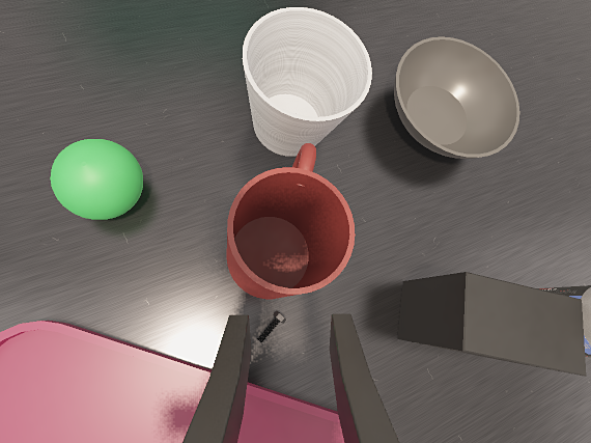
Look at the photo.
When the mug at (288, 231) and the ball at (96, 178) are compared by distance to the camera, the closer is the ball.
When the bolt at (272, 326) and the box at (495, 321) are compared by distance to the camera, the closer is the box.
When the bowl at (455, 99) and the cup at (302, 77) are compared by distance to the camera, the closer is the cup.
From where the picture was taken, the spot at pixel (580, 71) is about 40.5 cm away.
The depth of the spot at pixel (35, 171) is 26.0 cm.
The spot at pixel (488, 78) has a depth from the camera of 33.6 cm.
